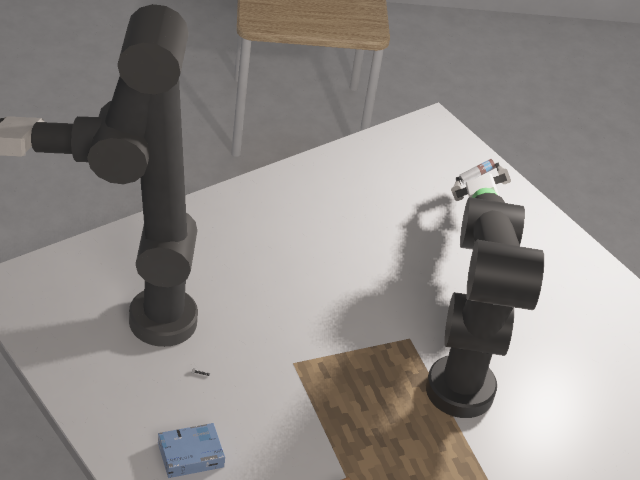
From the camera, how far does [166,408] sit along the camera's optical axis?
2.190m

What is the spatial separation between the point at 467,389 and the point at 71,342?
670mm

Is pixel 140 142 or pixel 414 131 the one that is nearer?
pixel 140 142

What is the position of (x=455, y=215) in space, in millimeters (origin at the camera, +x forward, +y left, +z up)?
(2620, -264, 48)

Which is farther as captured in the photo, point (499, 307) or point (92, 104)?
point (92, 104)

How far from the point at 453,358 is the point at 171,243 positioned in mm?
497

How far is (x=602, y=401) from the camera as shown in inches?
90.98

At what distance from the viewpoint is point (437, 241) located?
8.396ft

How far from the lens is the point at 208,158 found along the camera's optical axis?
13.384ft

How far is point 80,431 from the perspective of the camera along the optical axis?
7.011 ft

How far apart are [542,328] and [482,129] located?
1.991 m

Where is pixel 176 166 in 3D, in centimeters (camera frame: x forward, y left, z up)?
(205.6, 22.0, 11.2)

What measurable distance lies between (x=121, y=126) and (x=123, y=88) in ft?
0.204

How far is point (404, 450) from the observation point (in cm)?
218.3

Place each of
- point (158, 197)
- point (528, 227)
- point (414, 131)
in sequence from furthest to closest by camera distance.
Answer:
1. point (414, 131)
2. point (528, 227)
3. point (158, 197)

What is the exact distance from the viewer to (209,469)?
210.8 cm

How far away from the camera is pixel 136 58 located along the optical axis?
6.195 feet

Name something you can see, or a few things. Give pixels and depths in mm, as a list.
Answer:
- box (191, 450): 2101 mm
